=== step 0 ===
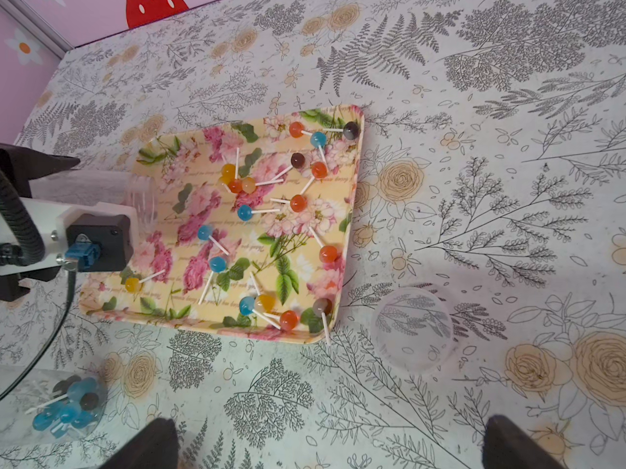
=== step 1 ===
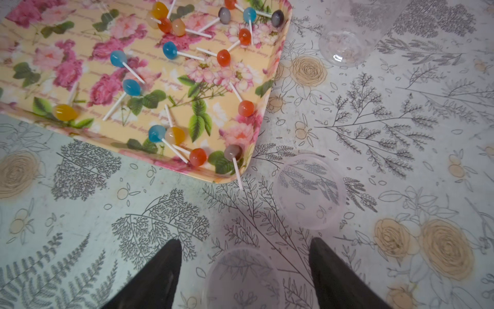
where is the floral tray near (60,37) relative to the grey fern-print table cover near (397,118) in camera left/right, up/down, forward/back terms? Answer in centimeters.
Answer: 35.8 cm to the left, 8.9 cm up, 2.4 cm forward
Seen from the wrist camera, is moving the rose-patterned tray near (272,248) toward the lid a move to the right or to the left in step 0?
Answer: right
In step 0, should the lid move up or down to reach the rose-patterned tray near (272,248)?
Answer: up
